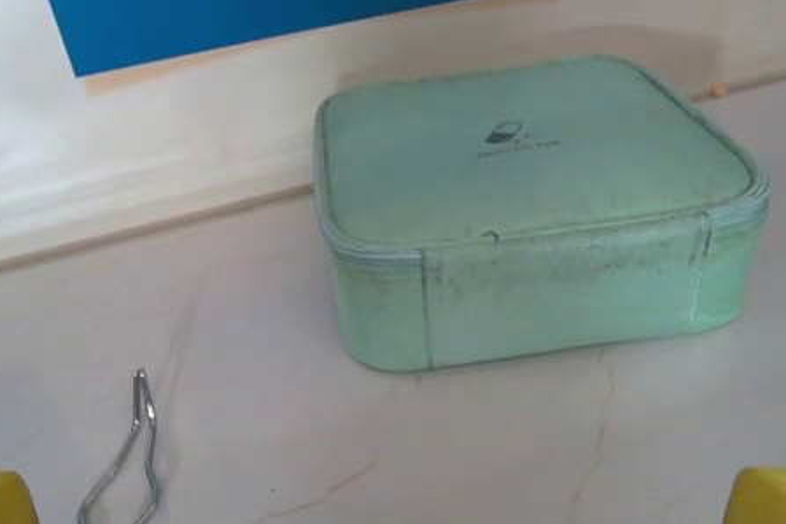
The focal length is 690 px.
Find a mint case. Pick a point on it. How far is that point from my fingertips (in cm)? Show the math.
Where the fingertips would meet: pixel (378, 506), depth ≈ 9.4 cm
Mint case: pixel (541, 205), depth ≈ 37.9 cm
Forward = object depth - fingertip depth = 37.9 - 9.4 = 28.5 cm
Right of the fingertips ≈ 9.5 cm
Down from the fingertips ≈ -5.9 cm
Distance = √(forward² + right² + down²) = √(28.5² + 9.5² + (-5.9)²) = 30.6 cm
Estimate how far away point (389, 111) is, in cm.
49.7
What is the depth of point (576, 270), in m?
0.37
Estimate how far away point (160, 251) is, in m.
0.54
